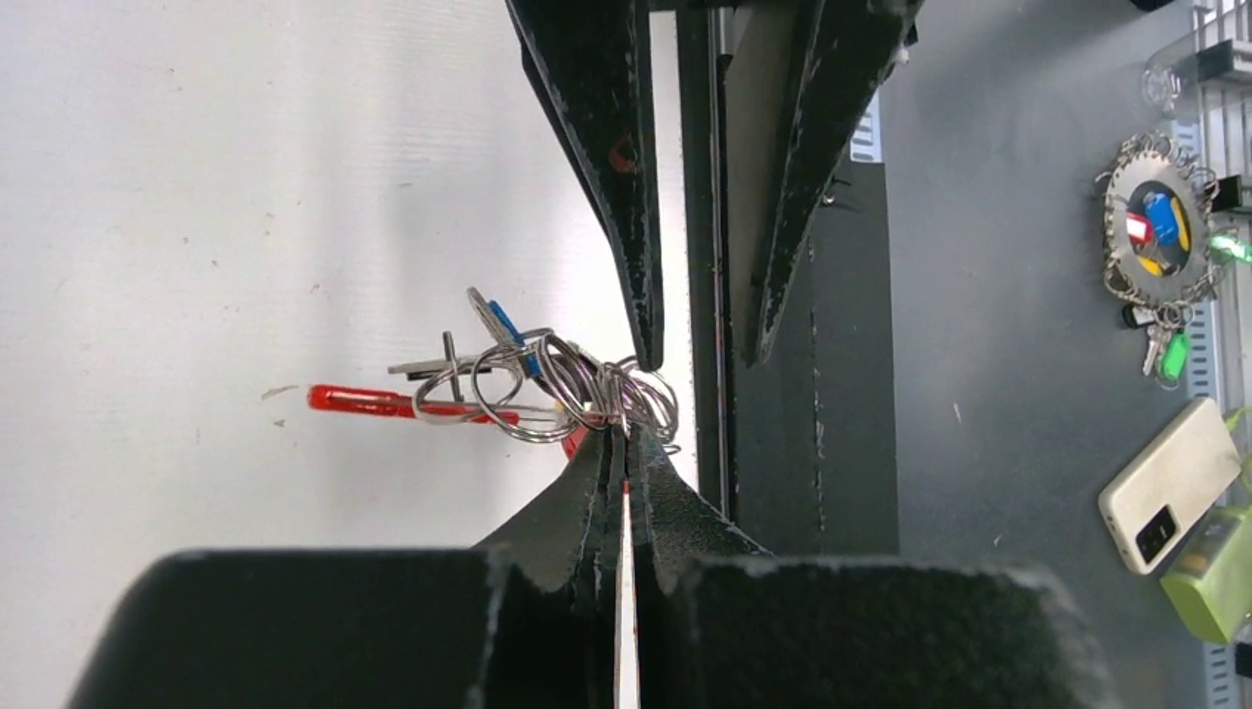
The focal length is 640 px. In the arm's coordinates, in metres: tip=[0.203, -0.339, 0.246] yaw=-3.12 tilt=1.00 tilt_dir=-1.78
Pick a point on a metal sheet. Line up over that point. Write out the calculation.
Metal sheet: at (284, 169)
Going straight down, the gripper lands at: (500, 424)
Error right in the picture ≈ -0.115 m
Error up in the picture ≈ 0.133 m
Picture right, in the arm's axes = (cos(yaw), sin(yaw)) = (cos(-3.12), sin(-3.12)) = (-1.000, -0.022)
Picture up, in the arm's axes = (-sin(yaw), cos(yaw)) = (0.022, -1.000)
Move = error right * picture right + error up * picture up = -0.115 * (-1.000, -0.022) + 0.133 * (0.022, -1.000) = (0.118, -0.130) m
Goal = tip + move = (0.203, -0.339) + (0.118, -0.130) = (0.321, -0.469) m
Length of the move = sqrt(0.118^2 + (-0.130)^2) = 0.176 m
Lined up to begin with (within 0.02 m)? 0.176 >= 0.02, so no
